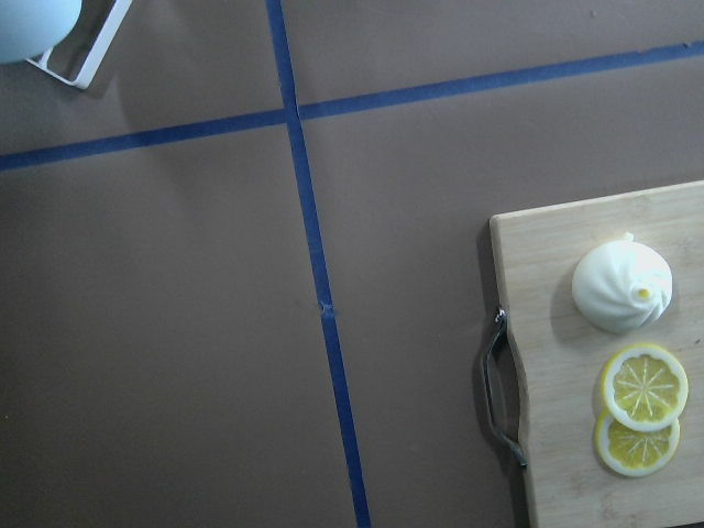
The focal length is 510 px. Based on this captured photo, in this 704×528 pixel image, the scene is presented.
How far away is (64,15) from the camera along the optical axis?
250 mm

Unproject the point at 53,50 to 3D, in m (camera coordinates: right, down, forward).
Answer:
(-0.193, -0.140, 0.329)

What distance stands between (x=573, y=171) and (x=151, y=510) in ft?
1.245

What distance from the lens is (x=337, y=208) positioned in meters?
0.346

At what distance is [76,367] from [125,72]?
20.3 cm

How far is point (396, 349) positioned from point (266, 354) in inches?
3.56

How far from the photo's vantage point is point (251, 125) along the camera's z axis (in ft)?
1.113

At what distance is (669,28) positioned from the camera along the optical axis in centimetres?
33.7

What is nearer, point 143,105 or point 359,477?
point 143,105

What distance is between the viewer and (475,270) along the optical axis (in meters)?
0.352

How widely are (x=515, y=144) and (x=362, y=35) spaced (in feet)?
0.407

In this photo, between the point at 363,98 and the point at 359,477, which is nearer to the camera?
the point at 363,98

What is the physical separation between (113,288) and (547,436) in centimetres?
31.3

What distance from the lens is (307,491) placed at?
36.7cm

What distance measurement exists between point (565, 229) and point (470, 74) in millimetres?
120

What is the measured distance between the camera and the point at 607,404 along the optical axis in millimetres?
340

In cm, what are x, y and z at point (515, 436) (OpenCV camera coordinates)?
(11.6, 12.0, 36.4)

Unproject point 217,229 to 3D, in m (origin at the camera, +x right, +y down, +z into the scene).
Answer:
(-0.091, -0.026, 0.346)

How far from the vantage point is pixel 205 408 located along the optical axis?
1.178 ft

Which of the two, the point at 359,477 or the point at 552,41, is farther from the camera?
the point at 359,477

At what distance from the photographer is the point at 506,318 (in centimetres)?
34.4
